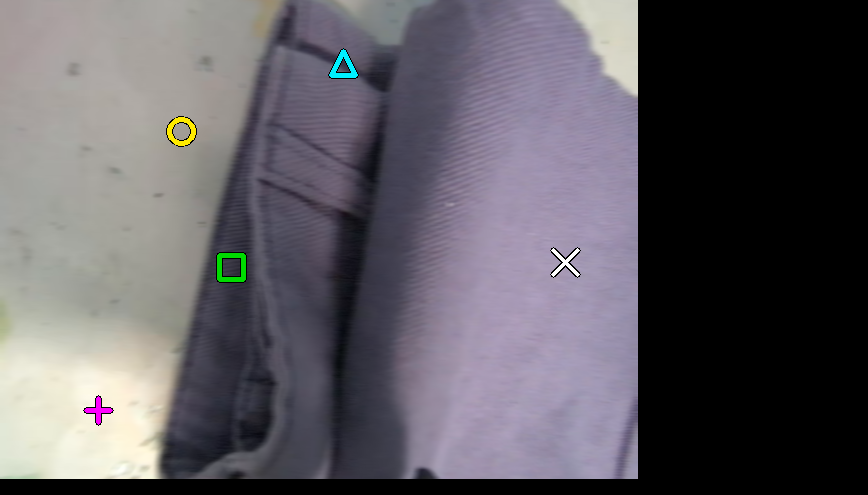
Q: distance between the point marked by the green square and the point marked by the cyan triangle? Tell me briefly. ~7 cm
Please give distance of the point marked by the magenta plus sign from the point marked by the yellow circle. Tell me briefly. Close to 9 cm.
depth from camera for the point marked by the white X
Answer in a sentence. It's roughly 13 cm from the lens.
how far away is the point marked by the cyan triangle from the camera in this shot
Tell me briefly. 12 cm or so.
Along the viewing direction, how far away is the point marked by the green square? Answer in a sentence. It's roughly 12 cm from the lens.
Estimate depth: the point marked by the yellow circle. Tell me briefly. Maybe 12 cm.
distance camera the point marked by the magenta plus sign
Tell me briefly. Somewhere near 12 cm.
